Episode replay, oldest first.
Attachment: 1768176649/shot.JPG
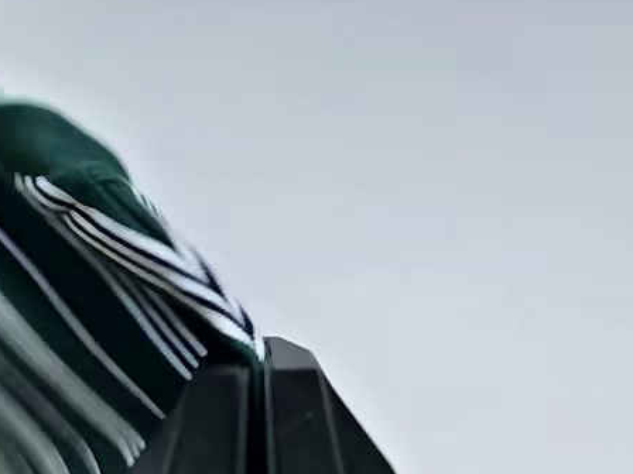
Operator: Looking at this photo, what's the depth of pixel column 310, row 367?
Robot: 7.1 centimetres
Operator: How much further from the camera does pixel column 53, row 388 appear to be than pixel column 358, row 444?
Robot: 6.1 centimetres
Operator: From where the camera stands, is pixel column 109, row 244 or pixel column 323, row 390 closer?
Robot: Pixel column 323, row 390
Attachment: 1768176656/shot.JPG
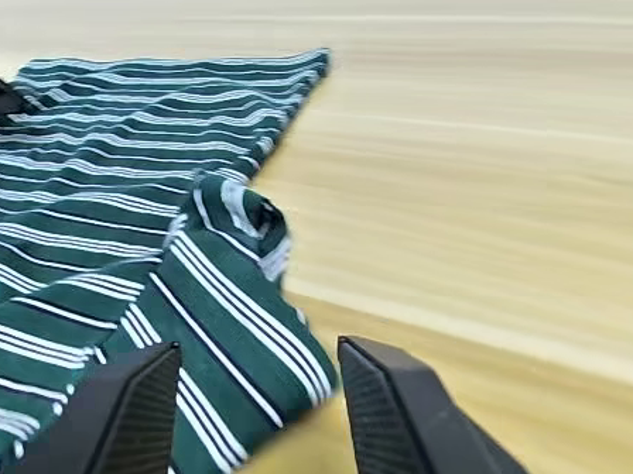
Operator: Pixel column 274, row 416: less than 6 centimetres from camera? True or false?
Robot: False
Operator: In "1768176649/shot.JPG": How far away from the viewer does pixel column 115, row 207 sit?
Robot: 8.3 centimetres
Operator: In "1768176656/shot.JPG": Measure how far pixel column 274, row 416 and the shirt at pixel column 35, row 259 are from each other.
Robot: 15.1 centimetres
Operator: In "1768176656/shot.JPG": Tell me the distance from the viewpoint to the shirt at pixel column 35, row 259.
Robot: 20.2 centimetres
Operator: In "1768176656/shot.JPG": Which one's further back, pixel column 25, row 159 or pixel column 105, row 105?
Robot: Pixel column 105, row 105
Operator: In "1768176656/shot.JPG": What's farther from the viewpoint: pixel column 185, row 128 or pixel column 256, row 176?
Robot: Pixel column 185, row 128
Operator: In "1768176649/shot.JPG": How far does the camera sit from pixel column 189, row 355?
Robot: 8.1 centimetres
